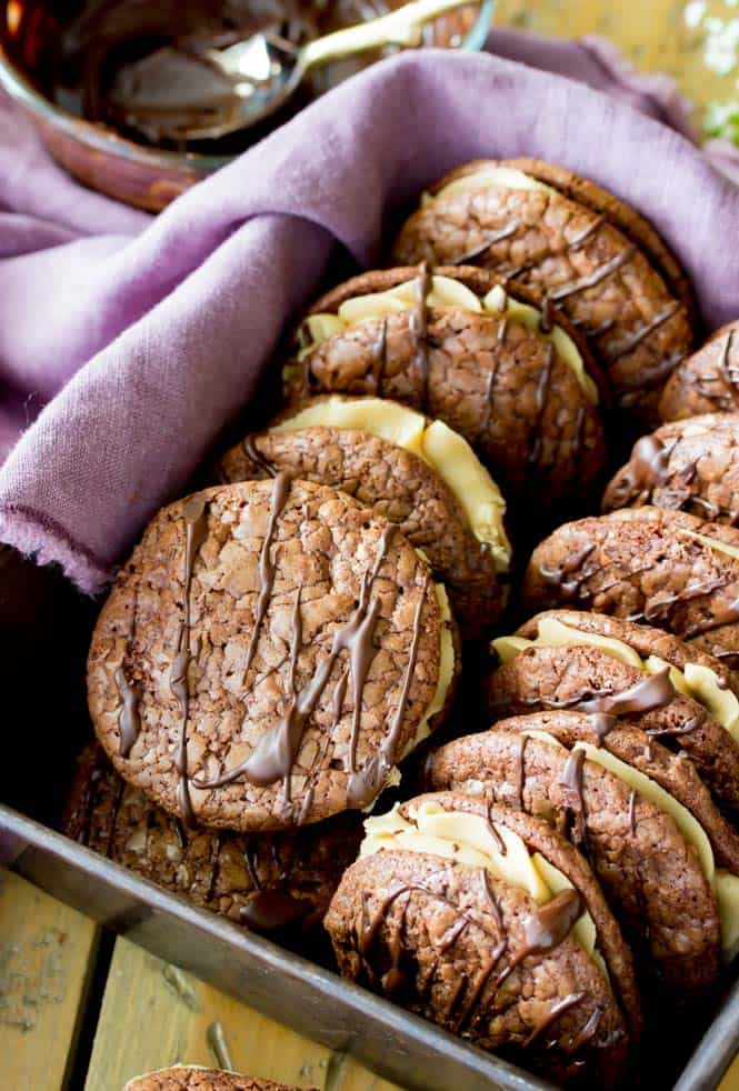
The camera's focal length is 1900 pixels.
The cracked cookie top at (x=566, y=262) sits 44.3 cm from the camera.
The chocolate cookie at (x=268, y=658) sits 38.5 cm from the camera.
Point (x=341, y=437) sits 40.4 cm from the camera.
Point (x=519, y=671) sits 38.5 cm from the camera.
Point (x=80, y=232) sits 51.3 cm from the camera.
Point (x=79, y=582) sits 40.9 cm from the camera.
